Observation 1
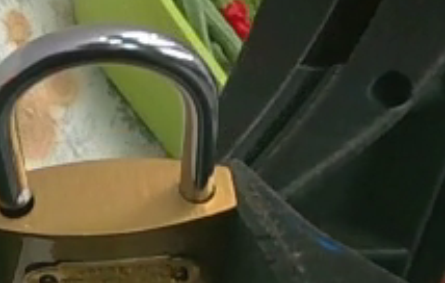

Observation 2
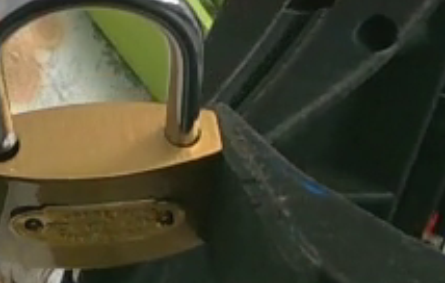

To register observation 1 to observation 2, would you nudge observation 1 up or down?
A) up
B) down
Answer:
A) up
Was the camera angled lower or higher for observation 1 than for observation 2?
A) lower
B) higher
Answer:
B) higher
